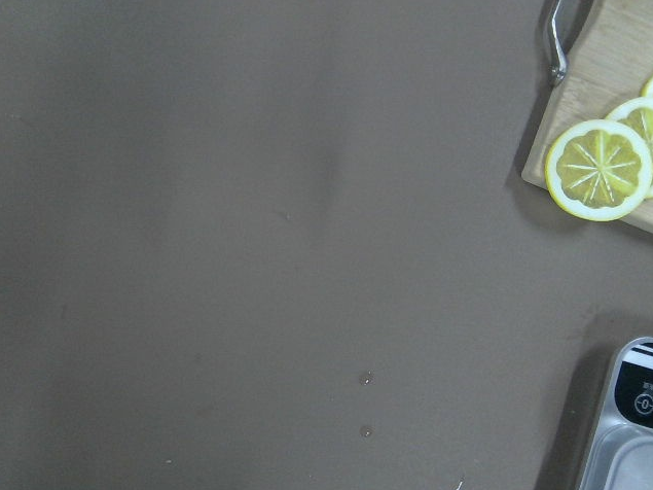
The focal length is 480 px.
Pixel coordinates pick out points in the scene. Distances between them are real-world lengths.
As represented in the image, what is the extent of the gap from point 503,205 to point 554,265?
0.049 meters

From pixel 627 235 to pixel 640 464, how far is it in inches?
5.25

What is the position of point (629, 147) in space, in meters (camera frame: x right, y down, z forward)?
(0.173, -0.055, 0.272)

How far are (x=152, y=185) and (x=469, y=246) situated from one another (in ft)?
0.644

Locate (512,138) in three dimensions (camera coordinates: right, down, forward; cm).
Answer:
(11.5, -6.6, 29.7)

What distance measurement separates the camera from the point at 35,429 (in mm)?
283

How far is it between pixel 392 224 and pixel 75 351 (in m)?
0.205

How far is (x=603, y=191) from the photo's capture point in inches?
10.81

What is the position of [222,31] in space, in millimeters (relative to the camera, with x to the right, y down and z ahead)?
(-63, -130, 292)

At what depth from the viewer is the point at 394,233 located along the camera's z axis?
0.293 metres

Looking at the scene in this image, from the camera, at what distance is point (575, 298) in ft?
0.972

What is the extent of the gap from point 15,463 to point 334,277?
22.0 centimetres

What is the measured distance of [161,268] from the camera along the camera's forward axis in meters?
0.288

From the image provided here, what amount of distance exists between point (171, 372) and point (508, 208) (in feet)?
0.749

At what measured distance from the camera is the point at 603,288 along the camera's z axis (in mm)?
297

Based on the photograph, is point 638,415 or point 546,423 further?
point 546,423

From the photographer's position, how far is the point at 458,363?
0.961 ft

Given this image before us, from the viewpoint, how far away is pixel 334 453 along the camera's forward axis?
28.9 cm

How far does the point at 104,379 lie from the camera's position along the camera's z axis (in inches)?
11.23
